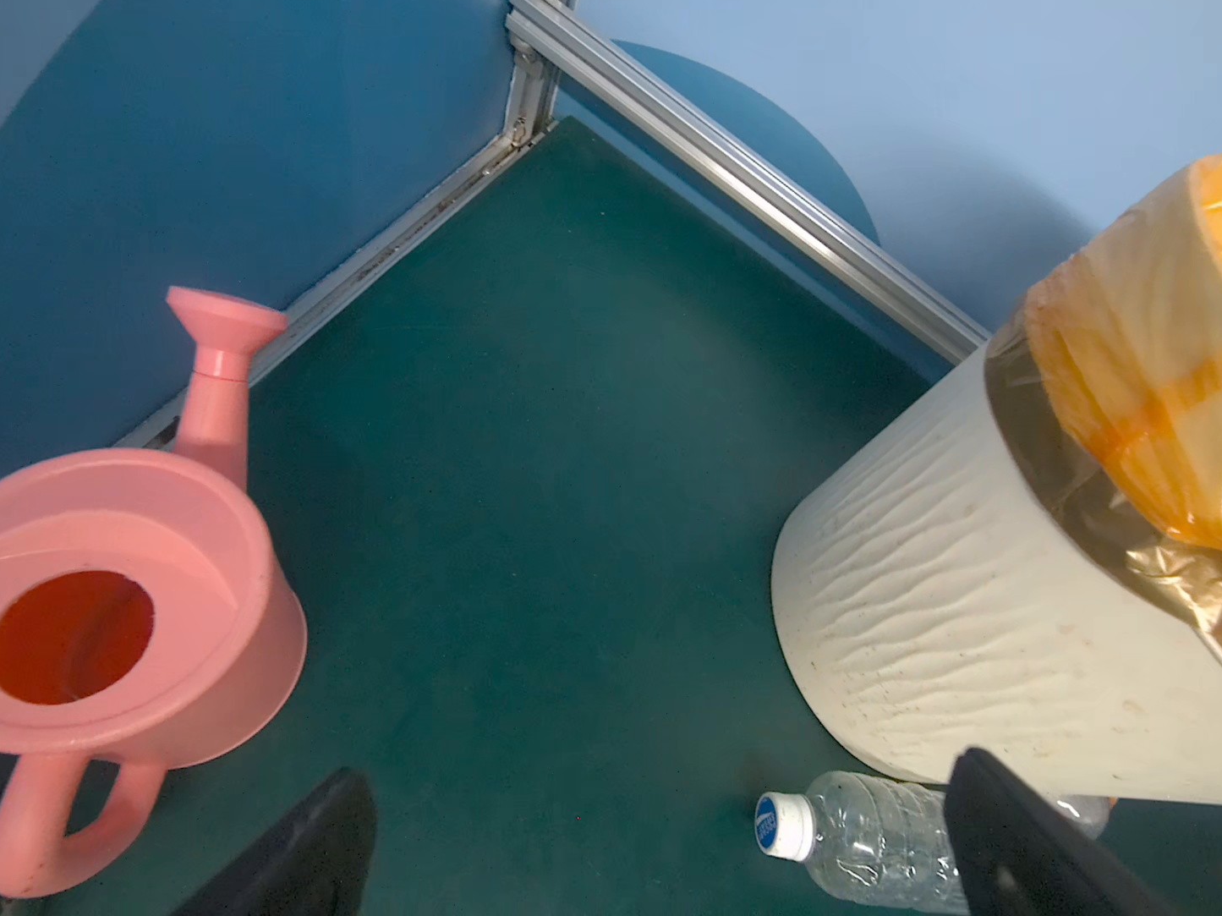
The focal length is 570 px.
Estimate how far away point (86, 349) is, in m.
0.275
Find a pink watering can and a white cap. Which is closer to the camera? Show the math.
Pink watering can: at (84, 558), depth ≈ 18.3 cm
White cap: at (783, 819), depth ≈ 31.4 cm
Depths: 18.3 < 31.4
Closer: pink watering can
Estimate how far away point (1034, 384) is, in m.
0.240
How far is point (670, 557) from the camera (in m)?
0.399
